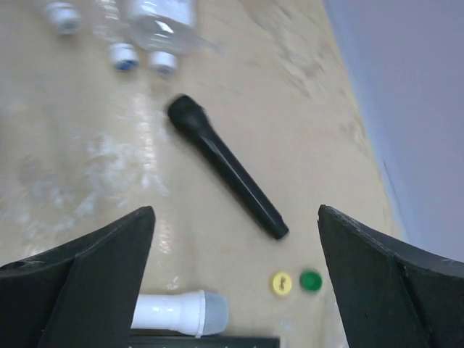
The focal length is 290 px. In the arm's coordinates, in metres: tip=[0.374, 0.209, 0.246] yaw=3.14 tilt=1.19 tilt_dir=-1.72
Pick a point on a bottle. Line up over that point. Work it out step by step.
Bottle: pixel (109, 25)
Where the gripper would land: (172, 241)
Gap right in the picture: about -0.107 m
Gap up in the picture: about 0.283 m
Picture right, in the arm's axes = (cos(yaw), sin(yaw)) = (cos(3.14), sin(3.14)) = (-1.000, 0.002)
Picture up, in the arm's axes = (-sin(yaw), cos(yaw)) = (-0.002, -1.000)
Move = gap right * picture right + gap up * picture up = -0.107 * (-1.000, 0.002) + 0.283 * (-0.002, -1.000) = (0.106, -0.283) m
Target = tip + move = (0.374, 0.209) + (0.106, -0.283) = (0.480, -0.074) m
Length of the move = sqrt(0.106^2 + (-0.283)^2) = 0.302 m
Lined up already (within 0.02 m)? 0.302 >= 0.02, so no
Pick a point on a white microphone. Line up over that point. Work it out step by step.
White microphone: pixel (199, 313)
Where the gripper would land: (172, 241)
Gap right in the picture: about 0.026 m
Gap up in the picture: about -0.078 m
Picture right, in the arm's axes = (cos(yaw), sin(yaw)) = (cos(3.14), sin(3.14)) = (-1.000, 0.002)
Picture up, in the arm's axes = (-sin(yaw), cos(yaw)) = (-0.002, -1.000)
Move = gap right * picture right + gap up * picture up = 0.026 * (-1.000, 0.002) + (-0.078) * (-0.002, -1.000) = (-0.026, 0.078) m
Target = tip + move = (0.374, 0.209) + (-0.026, 0.078) = (0.348, 0.287) m
Length of the move = sqrt((-0.026)^2 + 0.078^2) = 0.082 m
Lined up already (within 0.02 m)? 0.082 >= 0.02, so no
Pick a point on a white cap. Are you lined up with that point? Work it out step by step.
White cap: pixel (163, 61)
Where the gripper would land: (172, 241)
Gap right in the picture: about -0.033 m
Gap up in the picture: about 0.217 m
Picture right, in the arm's axes = (cos(yaw), sin(yaw)) = (cos(3.14), sin(3.14)) = (-1.000, 0.002)
Picture up, in the arm's axes = (-sin(yaw), cos(yaw)) = (-0.002, -1.000)
Move = gap right * picture right + gap up * picture up = -0.033 * (-1.000, 0.002) + 0.217 * (-0.002, -1.000) = (0.033, -0.217) m
Target = tip + move = (0.374, 0.209) + (0.033, -0.217) = (0.407, -0.008) m
Length of the move = sqrt(0.033^2 + (-0.217)^2) = 0.219 m
Lined up (within 0.02 m)? 0.219 >= 0.02, so no
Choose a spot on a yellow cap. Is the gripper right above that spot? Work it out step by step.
Yellow cap: pixel (280, 280)
Where the gripper would land: (172, 241)
Gap right in the picture: about 0.145 m
Gap up in the picture: about -0.049 m
Picture right, in the arm's axes = (cos(yaw), sin(yaw)) = (cos(3.14), sin(3.14)) = (-1.000, 0.002)
Picture up, in the arm's axes = (-sin(yaw), cos(yaw)) = (-0.002, -1.000)
Move = gap right * picture right + gap up * picture up = 0.145 * (-1.000, 0.002) + (-0.049) * (-0.002, -1.000) = (-0.145, 0.049) m
Target = tip + move = (0.374, 0.209) + (-0.145, 0.049) = (0.229, 0.258) m
Length of the move = sqrt((-0.145)^2 + 0.049^2) = 0.153 m
Lined up (within 0.02 m)? 0.153 >= 0.02, so no
